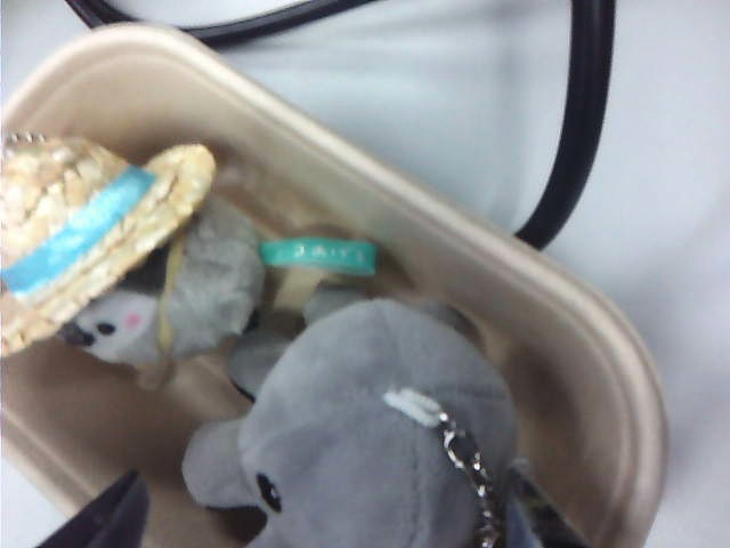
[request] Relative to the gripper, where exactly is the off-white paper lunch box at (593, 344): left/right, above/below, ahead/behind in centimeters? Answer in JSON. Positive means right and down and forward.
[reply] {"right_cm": 5.4, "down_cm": -1.4, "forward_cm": 2.2}
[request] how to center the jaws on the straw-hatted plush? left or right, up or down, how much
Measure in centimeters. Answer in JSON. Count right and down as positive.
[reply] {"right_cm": -5.1, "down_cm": -2.7}
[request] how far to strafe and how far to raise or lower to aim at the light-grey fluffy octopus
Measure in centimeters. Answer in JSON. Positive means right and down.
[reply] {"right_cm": 0.8, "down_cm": -0.8}
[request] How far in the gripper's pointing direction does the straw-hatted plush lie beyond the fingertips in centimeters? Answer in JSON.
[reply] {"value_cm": 3.4}
